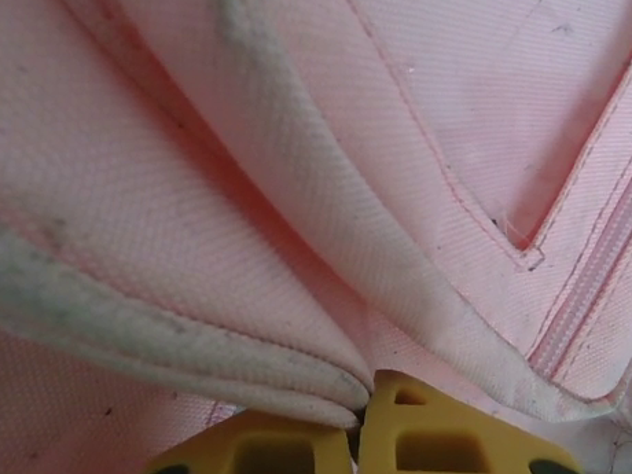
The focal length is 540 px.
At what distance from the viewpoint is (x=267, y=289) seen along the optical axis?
0.228 ft

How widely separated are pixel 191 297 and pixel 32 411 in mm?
40

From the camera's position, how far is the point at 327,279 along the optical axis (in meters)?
0.08

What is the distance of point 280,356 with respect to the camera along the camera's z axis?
0.228ft

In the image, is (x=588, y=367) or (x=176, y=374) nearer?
(x=176, y=374)

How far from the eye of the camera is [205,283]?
0.212 feet

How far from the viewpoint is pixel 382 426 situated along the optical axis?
7.3 cm

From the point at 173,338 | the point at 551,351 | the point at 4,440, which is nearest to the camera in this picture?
the point at 173,338

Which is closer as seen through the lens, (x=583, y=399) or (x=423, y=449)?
(x=423, y=449)

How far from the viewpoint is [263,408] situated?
70 millimetres

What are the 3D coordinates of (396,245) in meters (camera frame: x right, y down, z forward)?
(0.012, 0.001, 0.077)

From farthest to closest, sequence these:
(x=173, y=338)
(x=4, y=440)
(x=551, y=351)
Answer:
(x=551, y=351) → (x=4, y=440) → (x=173, y=338)

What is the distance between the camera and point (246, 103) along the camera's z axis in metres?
0.06

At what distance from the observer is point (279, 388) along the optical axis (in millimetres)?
71

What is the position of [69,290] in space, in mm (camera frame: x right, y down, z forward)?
(-25, 5, 56)

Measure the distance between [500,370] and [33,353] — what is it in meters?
0.08

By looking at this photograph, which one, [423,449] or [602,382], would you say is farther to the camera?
[602,382]

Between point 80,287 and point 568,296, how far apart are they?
0.324ft

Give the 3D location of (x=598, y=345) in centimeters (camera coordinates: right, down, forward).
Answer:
(6.4, 2.5, 11.8)

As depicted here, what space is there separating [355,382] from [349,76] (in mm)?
43

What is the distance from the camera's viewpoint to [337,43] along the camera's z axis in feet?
0.23

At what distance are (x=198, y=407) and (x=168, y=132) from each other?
0.05 meters
